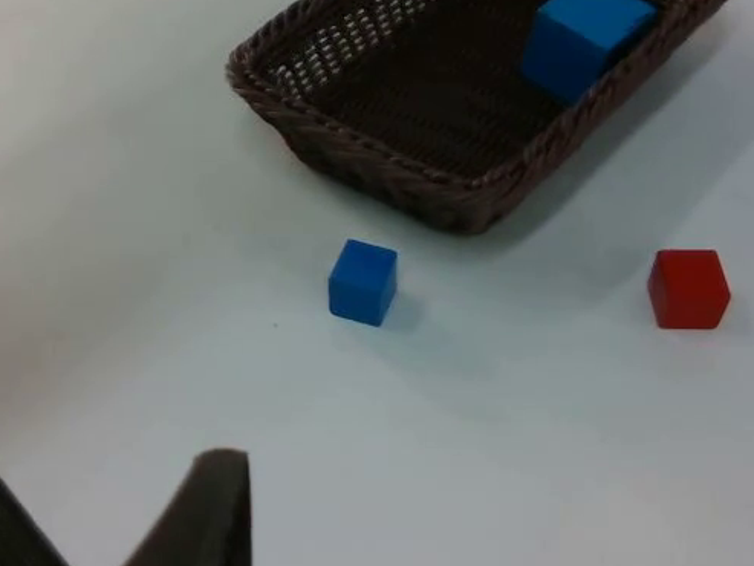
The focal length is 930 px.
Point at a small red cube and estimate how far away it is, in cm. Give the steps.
Position in the image: (687, 286)
Edge pixels: (647, 289), (730, 289)
Size in the image = 730 - 647 = 83 px
Actual size ≈ 3.9 cm
Distance = focal length × actual size / size in the image = 930 × 3.9 / 83 = 43.7 cm
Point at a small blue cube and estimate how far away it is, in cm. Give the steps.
Position in the image: (363, 280)
Edge pixels: (353, 319), (372, 244)
Size in the image = √((372 - 353)² + (319 - 244)²) = 77 px
Actual size ≈ 4.0 cm
Distance = focal length × actual size / size in the image = 930 × 4.0 / 77 = 48.3 cm
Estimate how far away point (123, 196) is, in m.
0.55
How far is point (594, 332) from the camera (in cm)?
47.0
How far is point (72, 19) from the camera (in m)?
0.67
